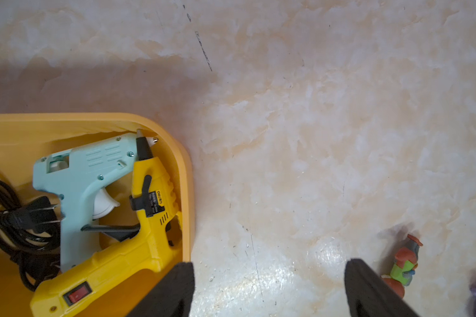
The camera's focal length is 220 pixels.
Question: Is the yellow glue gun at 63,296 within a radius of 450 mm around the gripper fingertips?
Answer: Yes.

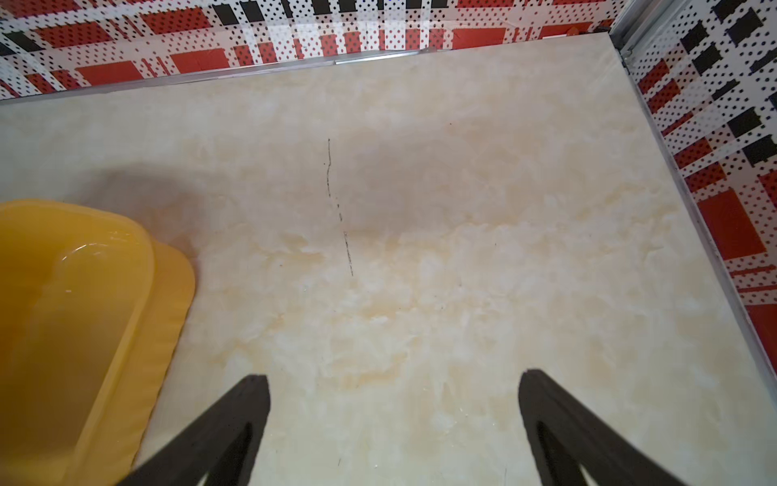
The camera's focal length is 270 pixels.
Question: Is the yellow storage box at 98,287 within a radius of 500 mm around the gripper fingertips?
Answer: Yes.

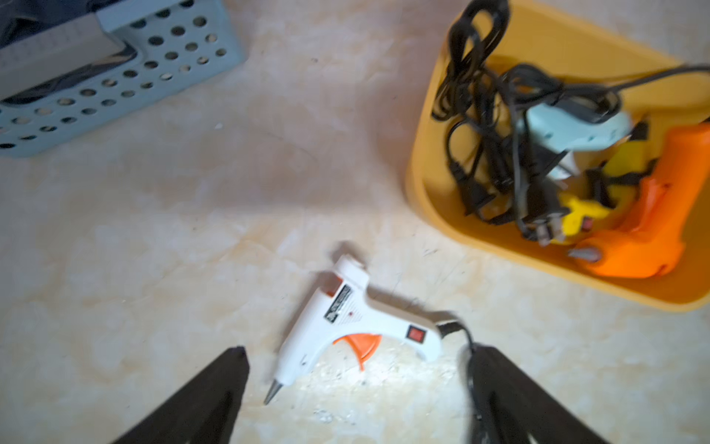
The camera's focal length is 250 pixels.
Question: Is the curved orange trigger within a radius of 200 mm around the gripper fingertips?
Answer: Yes.

